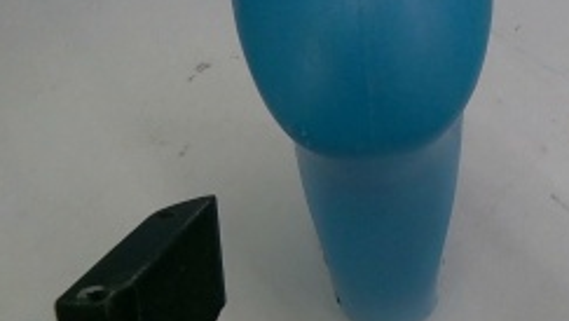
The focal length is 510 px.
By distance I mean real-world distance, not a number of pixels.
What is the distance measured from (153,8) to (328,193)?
26.6 centimetres

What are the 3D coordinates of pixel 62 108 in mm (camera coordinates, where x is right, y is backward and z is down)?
(-125, -316, -29)

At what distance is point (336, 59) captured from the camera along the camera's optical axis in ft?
0.284

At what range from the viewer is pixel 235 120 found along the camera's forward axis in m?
0.284

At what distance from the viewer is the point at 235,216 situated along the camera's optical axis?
25.1 cm

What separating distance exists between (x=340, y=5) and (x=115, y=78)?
10.20 inches

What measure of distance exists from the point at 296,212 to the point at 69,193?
12.1cm

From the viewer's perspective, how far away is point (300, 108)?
92mm

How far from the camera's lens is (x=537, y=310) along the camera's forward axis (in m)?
0.196

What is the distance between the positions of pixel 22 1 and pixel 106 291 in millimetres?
363

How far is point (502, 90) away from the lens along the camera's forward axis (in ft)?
0.853

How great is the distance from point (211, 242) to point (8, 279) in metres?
0.203

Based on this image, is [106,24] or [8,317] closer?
[8,317]

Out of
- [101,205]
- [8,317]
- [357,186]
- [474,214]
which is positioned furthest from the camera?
[101,205]

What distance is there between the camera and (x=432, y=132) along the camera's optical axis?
3.59 inches

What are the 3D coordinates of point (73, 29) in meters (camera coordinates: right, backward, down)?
(-0.131, -0.352, -0.082)

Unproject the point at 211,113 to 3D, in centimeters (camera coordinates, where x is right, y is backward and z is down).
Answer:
(-3.8, -29.1, -2.5)

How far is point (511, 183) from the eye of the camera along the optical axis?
230mm

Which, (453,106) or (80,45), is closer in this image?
(453,106)

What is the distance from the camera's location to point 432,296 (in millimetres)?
184

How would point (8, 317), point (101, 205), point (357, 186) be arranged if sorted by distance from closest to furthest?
point (357, 186)
point (8, 317)
point (101, 205)

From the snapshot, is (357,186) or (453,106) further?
(357,186)
